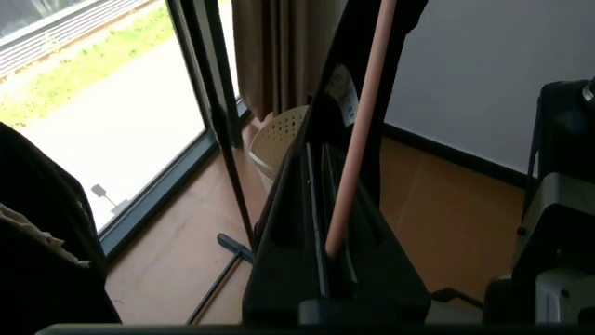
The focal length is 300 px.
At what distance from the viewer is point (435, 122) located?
1.49 meters

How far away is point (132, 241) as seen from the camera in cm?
130.9

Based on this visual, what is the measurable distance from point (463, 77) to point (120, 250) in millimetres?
1620

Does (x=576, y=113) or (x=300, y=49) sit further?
(x=300, y=49)

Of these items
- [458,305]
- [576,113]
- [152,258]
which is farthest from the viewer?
[152,258]

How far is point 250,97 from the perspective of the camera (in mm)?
1588

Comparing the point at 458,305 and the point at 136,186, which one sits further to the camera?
the point at 136,186

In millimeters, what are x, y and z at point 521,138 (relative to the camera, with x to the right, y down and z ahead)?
(992, -129, 1321)

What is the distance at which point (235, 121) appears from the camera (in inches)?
59.92

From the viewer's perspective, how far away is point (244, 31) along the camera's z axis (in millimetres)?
1304

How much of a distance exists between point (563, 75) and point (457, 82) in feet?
1.12

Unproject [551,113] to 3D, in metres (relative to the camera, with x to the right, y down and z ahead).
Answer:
(0.390, -0.083, 0.457)

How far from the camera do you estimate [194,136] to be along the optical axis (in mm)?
1616

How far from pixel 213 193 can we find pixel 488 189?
134.8 cm

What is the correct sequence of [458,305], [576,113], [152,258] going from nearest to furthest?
[576,113] → [458,305] → [152,258]

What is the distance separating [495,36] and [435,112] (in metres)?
0.42

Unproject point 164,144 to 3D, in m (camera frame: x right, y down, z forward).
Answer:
(-0.679, -0.118, 1.565)

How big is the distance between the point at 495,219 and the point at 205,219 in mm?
1330

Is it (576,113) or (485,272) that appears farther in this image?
(485,272)

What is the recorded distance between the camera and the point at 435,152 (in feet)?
5.21

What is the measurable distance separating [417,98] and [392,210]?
55.0cm

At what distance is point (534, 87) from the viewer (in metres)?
1.15

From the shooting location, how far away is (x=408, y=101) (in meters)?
1.49
